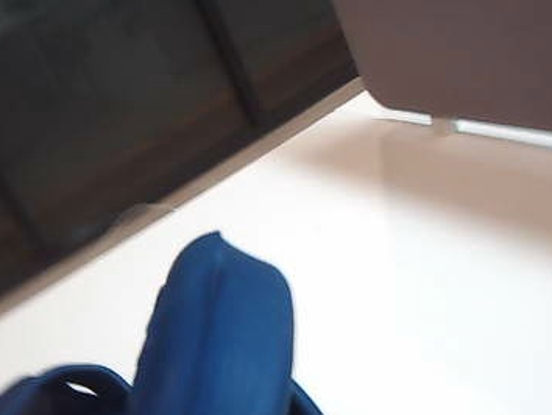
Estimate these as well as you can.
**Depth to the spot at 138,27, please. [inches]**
112.8 in

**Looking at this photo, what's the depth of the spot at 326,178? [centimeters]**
72.1 cm

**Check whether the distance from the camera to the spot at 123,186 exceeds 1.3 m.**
yes

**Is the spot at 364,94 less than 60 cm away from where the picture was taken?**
no

